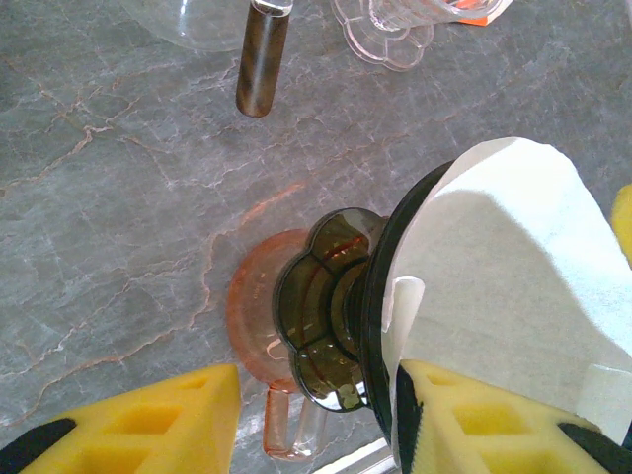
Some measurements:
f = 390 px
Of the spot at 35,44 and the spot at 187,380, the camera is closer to the spot at 187,380.
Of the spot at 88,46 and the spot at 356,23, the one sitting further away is the spot at 356,23.
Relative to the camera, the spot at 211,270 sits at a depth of 24 centimeters.
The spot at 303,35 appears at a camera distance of 29 centimeters.
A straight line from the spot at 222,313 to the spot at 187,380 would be 17 centimeters long.
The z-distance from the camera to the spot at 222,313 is 24 centimeters.
